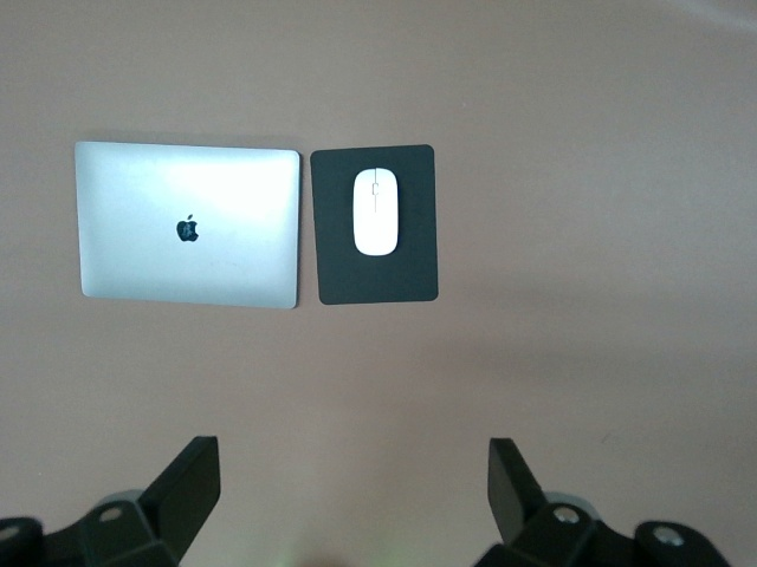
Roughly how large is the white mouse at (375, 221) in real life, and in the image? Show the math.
Physical size ~ 11.3 cm
Endpoints: (375, 169), (375, 255)
Size in the image = 255 - 169 = 86 px
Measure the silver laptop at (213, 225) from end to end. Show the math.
Physical size ~ 30.3 cm
Endpoints: (78, 220), (297, 229)
Size in the image = sqrt((297 - 78)**2 + (229 - 220)**2) = 219 px
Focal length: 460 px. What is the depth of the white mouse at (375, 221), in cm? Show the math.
Depth = focal length * physical size / size in the image = 460 * 11.3 / 86 = 60.4 cm
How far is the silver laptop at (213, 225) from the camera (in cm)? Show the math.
Depth = focal length * physical size / size in the image = 460 * 30.3 / 219 = 63.6 cm
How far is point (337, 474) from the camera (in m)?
0.67
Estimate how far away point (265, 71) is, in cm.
59.2
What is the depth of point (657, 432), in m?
0.65
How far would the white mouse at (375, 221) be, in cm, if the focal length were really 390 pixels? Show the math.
Depth = focal length * physical size / size in the image = 390 * 11.3 / 86 = 51.2 cm
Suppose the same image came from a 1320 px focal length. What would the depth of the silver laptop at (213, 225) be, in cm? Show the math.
Depth = focal length * physical size / size in the image = 1320 * 30.3 / 219 = 182.6 cm
